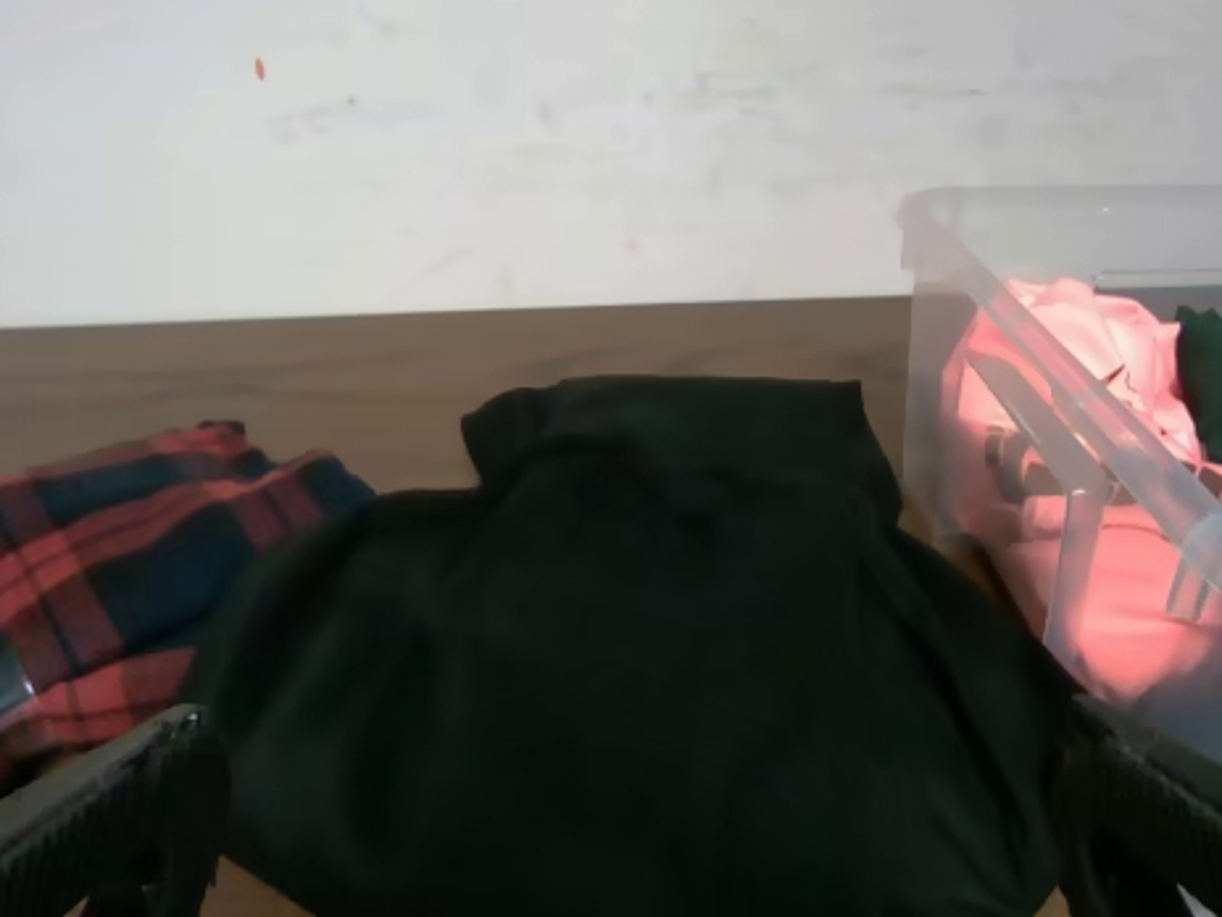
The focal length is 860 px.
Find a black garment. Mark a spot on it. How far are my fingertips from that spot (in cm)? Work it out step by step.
Where the fingertips would meet: at (608, 747), depth ≈ 9.5 cm
Black garment: at (638, 657), depth ≈ 26.4 cm
Ahead = object depth − fingertip depth = 26.4 − 9.5 = 16.9 cm
Right of the fingertips ≈ 0.8 cm
Down from the fingertips ≈ 3.2 cm
Distance = √(ahead² + right² + down²) = √(16.9² + 0.8² + 3.2²) = 17.2 cm
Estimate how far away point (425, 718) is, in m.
0.245
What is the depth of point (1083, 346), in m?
0.359
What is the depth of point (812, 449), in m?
0.370
